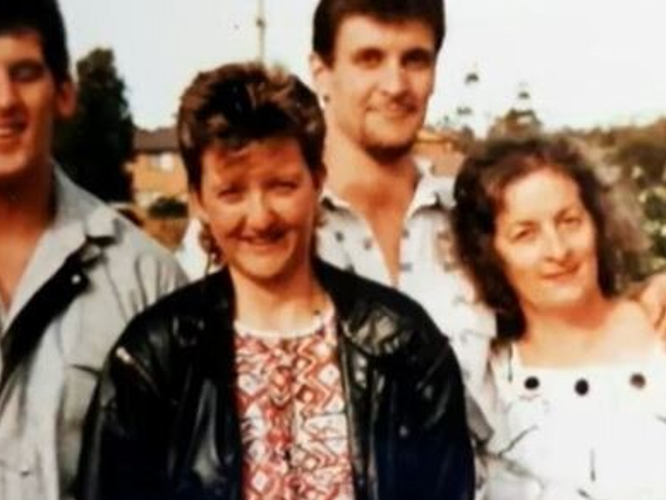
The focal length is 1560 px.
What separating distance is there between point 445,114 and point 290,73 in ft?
0.77

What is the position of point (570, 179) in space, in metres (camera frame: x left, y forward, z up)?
(-0.35, 2.28, 0.10)

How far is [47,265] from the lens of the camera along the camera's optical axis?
230 centimetres

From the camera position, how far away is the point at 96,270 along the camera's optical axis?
232 centimetres

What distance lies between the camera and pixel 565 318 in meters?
2.29

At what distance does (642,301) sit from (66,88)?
906mm

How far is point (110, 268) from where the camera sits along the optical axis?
232 cm

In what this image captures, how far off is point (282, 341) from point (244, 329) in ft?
0.19

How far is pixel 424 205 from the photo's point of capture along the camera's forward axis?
231 centimetres

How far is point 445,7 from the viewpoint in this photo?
2311mm

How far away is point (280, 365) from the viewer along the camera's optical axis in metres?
2.24

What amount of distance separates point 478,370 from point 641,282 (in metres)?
0.27

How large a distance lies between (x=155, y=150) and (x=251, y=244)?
0.21 meters

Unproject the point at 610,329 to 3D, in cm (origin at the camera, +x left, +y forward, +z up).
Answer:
(-41, 229, -12)

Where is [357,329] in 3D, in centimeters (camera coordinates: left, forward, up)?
(-4, 226, -11)

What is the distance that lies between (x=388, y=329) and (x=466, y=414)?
170 millimetres

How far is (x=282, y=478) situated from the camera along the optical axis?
7.22 ft

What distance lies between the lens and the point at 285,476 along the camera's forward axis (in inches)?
86.7
